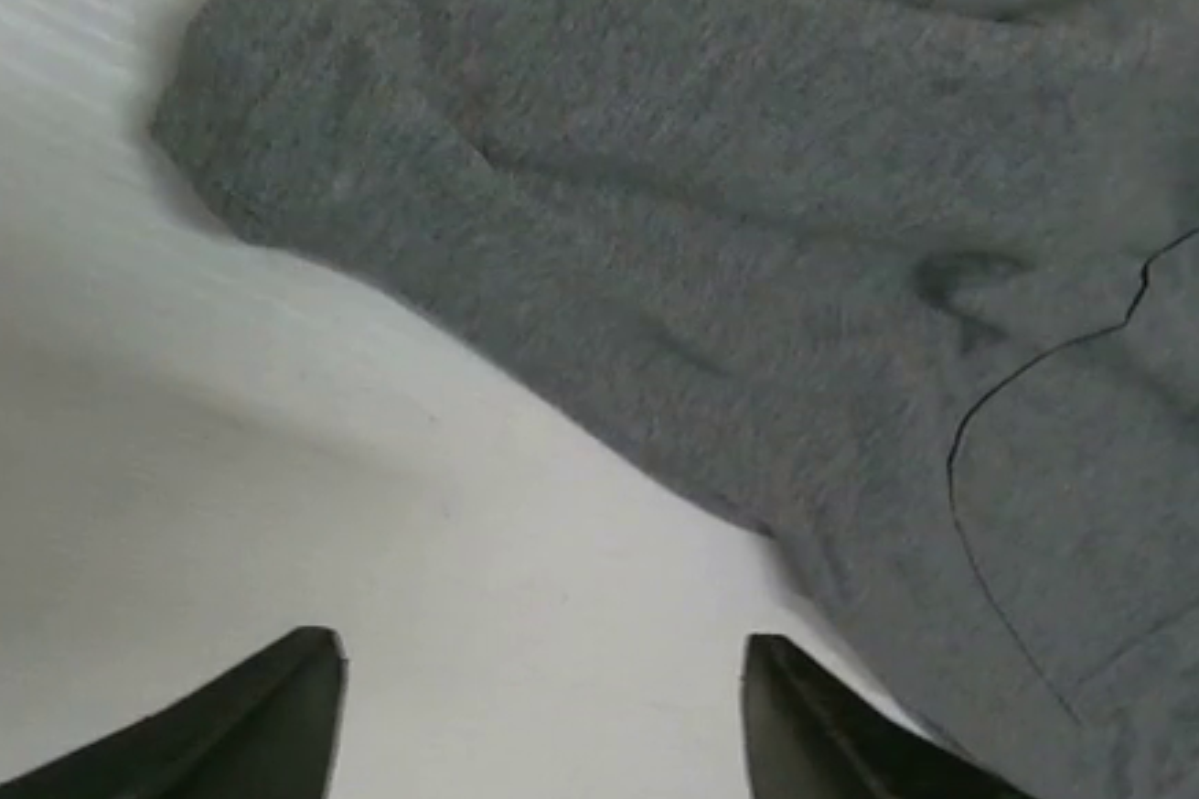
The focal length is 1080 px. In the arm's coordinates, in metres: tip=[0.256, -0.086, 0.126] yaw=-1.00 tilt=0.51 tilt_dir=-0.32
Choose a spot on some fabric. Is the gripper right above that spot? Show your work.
Fabric: at (871, 278)
Going straight down, the gripper lands at: (346, 353)
Error right in the picture ≈ 0.136 m
Error up in the picture ≈ -0.001 m
Picture right, in the arm's axes = (cos(yaw), sin(yaw)) = (cos(-1.00), sin(-1.00)) = (0.540, -0.841)
Picture up, in the arm's axes = (-sin(yaw), cos(yaw)) = (0.841, 0.540)
Move = error right · picture right + error up · picture up = 0.136 · (0.540, -0.841) + (-0.001) · (0.841, 0.540) = (0.073, -0.115) m
New position = tip + move = (0.256, -0.086) + (0.073, -0.115) = (0.329, -0.201) m
Distance to move = √(0.073² + (-0.115)²) = 0.136 m
Lined up (within 0.02 m)? 0.136 ≥ 0.02, so no
